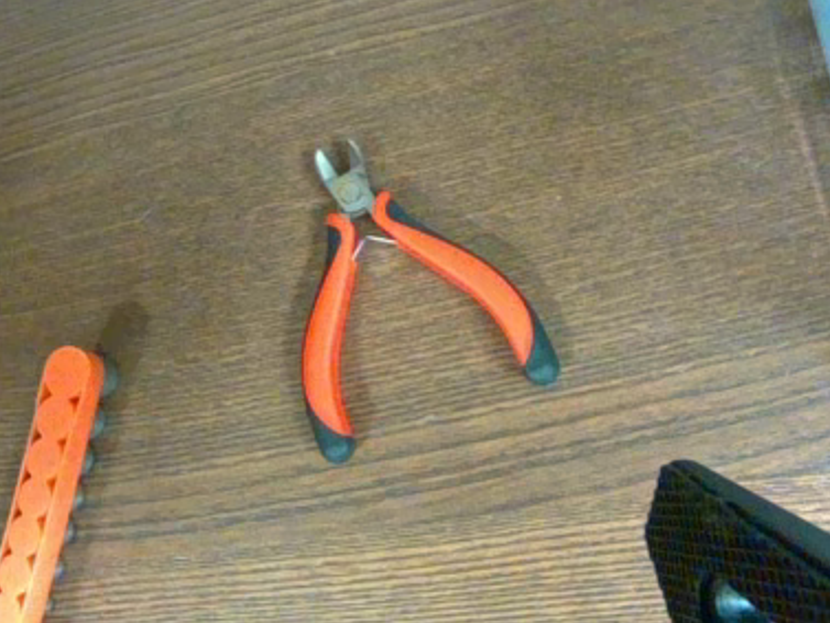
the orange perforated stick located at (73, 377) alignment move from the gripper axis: 8.5 centimeters to the left and 7.8 centimeters down
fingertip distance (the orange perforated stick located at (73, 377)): 17.8 centimeters
